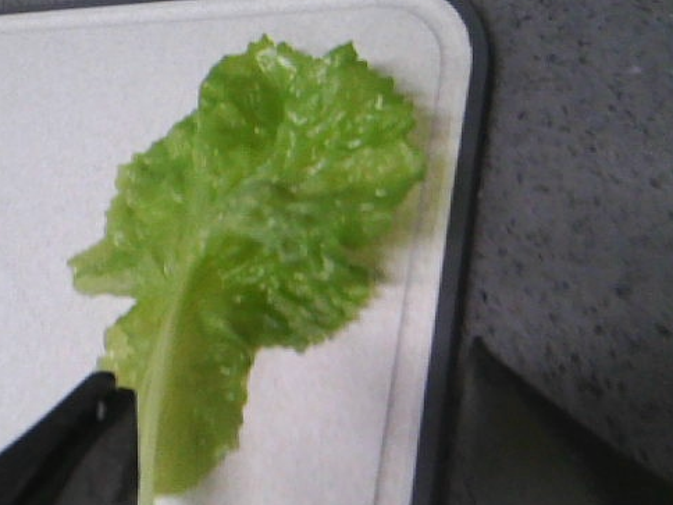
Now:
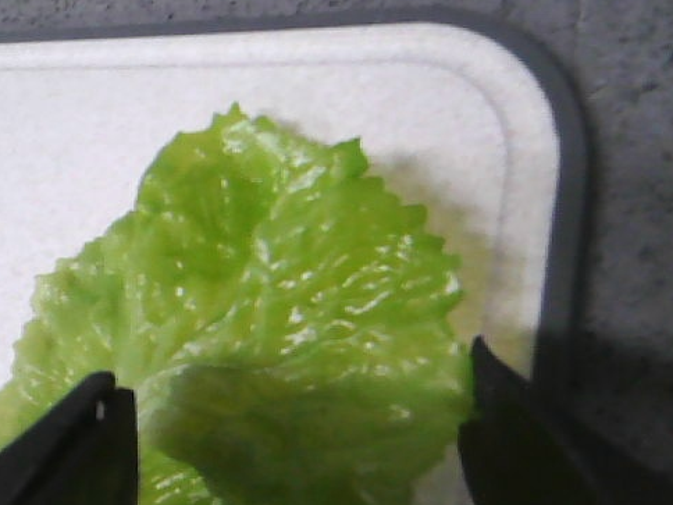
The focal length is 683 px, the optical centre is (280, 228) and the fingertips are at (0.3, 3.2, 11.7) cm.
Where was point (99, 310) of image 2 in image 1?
[169, 180]
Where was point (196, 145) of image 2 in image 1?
[238, 63]
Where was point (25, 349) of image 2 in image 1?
[113, 215]
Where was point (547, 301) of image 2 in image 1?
[463, 141]
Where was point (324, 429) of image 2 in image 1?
[333, 209]
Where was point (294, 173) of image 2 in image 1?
[310, 68]
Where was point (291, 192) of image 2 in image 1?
[309, 78]
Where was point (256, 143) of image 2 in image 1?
[278, 62]
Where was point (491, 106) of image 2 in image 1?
[432, 31]
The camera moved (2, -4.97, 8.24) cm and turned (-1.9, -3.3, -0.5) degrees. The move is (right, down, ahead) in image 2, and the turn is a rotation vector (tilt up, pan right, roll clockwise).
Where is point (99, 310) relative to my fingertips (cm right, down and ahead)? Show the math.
Same point in image 1: (169, 180)
Lens distortion: small
With the camera's turn undone = (169, 180) rotated by (1.9, 3.3, 0.5) degrees = (209, 157)
Parallax in y = 157 - 310 = -153 px
Pixels from centre = 157 - 228 = -71 px
Depth = (focal length * move down - pixels from centre * move ahead) / parallax = (683 * (-4.97) - (-71) * 8.24) / (-153) = (-3394.51 - (-585.04)) / (-153) = -2809.47 / (-153) = 18.4 cm
Right of the camera = (x - centre x) * depth / focal length = (99 - 280) * 18.4 / 683 = -4.9 cm
Down from the camera = (y - centre y) * depth / focal length = (310 - 228) * 18.4 / 683 = 2.2 cm
From the fingertips = (right, down, depth) - fingertips = (-4.9, 2.2, 18.4) - (0.3, 3.2, 11.7) = (-5.2, -1.0, 6.7) cm
Between the fingers? no
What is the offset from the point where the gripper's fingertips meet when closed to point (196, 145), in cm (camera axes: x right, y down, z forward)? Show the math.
Same point in image 1: (238, 63)
Lens distortion: small
With the camera's turn undone = (238, 63) rotated by (1.9, 3.3, 0.5) degrees = (279, 39)
Parallax in y = 39 - 145 = -106 px
Pixels from centre = 39 - 228 = -189 px
Depth = (focal length * move down - pixels from centre * move ahead) / parallax = (683 * (-4.97) - (-189) * 8.24) / (-106) = (-3394.51 - (-1557.36)) / (-106) = -1837.15 / (-106) = 17.3 cm
Right of the camera = (x - centre x) * depth / focal length = (196 - 280) * 17.3 / 683 = -2.1 cm
Down from the camera = (y - centre y) * depth / focal length = (145 - 228) * 17.3 / 683 = -2.1 cm
From the fingertips = (right, down, depth) - fingertips = (-2.1, -2.1, 17.3) - (0.3, 3.2, 11.7) = (-2.4, -5.3, 5.6) cm
Between the fingers? no
